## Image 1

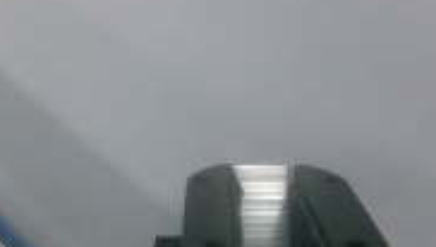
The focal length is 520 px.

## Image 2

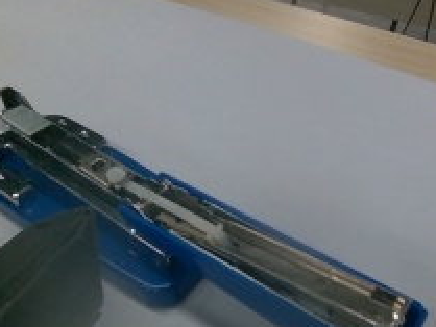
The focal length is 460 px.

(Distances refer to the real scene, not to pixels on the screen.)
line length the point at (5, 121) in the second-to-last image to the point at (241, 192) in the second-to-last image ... 75 millimeters
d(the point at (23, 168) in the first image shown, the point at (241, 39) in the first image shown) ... 67 millimeters
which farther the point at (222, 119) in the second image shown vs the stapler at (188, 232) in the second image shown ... The point at (222, 119) in the second image shown
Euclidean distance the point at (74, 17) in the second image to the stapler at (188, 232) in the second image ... 287 millimeters
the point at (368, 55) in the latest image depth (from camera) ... 368 millimeters
